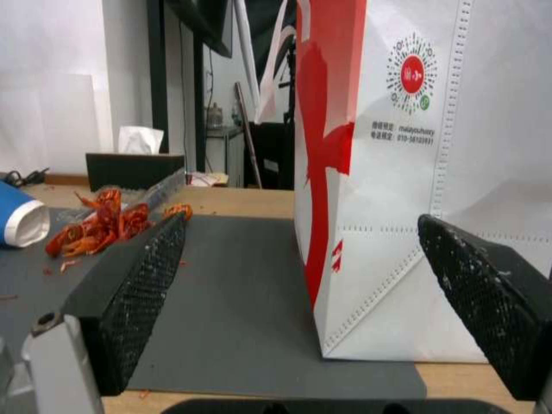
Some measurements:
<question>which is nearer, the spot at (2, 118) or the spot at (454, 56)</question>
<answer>the spot at (454, 56)</answer>
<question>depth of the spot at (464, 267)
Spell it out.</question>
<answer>nine centimetres</answer>
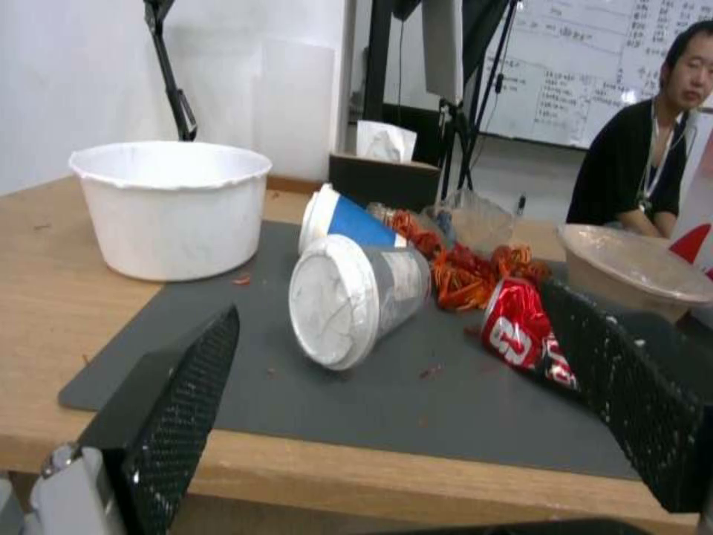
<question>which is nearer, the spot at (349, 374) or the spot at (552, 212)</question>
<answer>the spot at (349, 374)</answer>
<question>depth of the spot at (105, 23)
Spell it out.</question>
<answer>seventy-seven centimetres</answer>
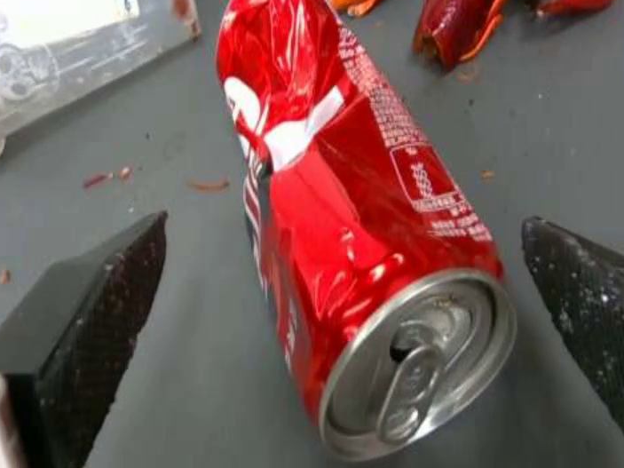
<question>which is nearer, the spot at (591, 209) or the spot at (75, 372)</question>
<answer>the spot at (75, 372)</answer>
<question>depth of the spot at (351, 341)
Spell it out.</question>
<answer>ten centimetres</answer>
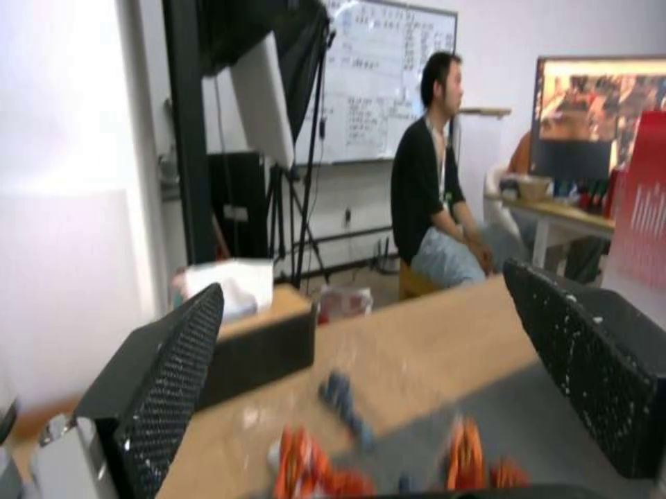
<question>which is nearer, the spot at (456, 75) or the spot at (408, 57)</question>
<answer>the spot at (456, 75)</answer>
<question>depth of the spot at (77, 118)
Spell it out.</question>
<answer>forty-two centimetres</answer>
